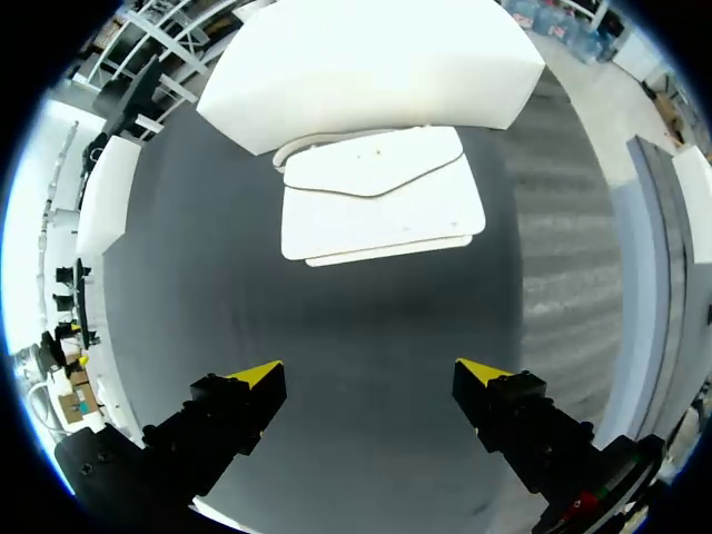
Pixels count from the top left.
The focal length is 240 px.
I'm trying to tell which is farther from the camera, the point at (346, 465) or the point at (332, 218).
The point at (346, 465) is farther.
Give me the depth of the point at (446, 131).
Close to 203 millimeters.
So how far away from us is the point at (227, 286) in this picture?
It's 310 millimeters away.
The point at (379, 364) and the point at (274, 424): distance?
Just about 206 millimeters.
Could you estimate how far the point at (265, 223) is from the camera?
Looks like 299 millimeters.
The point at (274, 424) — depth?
About 294 millimeters from the camera.
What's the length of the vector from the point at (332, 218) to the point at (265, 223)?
Around 139 millimeters.
